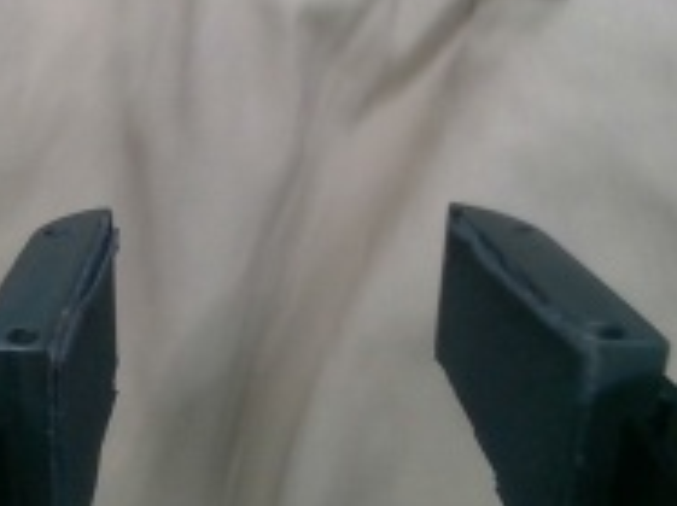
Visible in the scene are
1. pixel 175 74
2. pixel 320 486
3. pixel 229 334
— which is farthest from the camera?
pixel 175 74

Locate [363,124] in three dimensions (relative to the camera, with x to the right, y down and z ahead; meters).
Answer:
(0.005, -0.032, 0.196)

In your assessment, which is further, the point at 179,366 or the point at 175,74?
the point at 175,74

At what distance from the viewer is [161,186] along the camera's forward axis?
0.173m

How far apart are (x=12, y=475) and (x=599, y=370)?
5.4 centimetres

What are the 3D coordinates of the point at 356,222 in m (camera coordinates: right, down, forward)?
(0.003, -0.007, 0.182)

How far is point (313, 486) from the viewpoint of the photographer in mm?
139

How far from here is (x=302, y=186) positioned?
18.3cm

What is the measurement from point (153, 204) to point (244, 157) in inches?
0.93

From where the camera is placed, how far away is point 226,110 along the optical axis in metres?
0.183

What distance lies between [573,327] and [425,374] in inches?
3.39

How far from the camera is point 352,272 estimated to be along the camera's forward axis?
176 millimetres

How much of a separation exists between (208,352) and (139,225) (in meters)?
0.034

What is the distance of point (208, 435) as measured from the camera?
14.5 centimetres

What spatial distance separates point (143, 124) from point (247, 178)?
2.9cm

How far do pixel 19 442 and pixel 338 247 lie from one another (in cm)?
11.4

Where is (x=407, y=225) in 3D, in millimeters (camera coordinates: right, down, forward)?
(15, -6, 183)

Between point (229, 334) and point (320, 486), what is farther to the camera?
point (229, 334)

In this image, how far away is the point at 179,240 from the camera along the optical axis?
0.549ft

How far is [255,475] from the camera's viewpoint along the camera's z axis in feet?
0.478

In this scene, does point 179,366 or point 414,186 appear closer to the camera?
point 179,366

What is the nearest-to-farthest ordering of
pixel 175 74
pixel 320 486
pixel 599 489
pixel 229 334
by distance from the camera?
pixel 599 489
pixel 320 486
pixel 229 334
pixel 175 74

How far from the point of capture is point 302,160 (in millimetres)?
185
